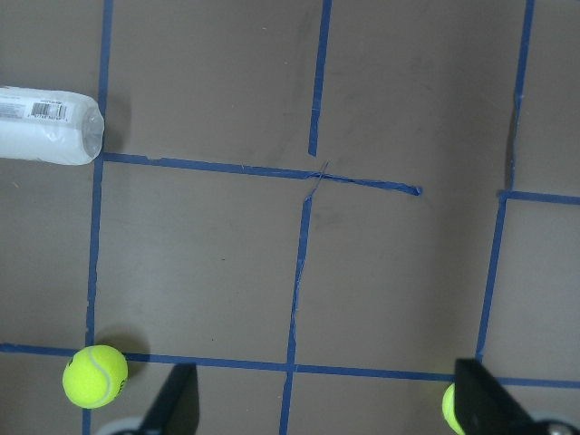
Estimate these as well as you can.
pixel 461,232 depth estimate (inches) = 20.2
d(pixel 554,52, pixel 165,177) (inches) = 18.8
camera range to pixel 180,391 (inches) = 4.9
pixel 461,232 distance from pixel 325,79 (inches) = 9.7
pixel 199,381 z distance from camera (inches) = 20.4
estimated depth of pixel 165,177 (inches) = 19.2
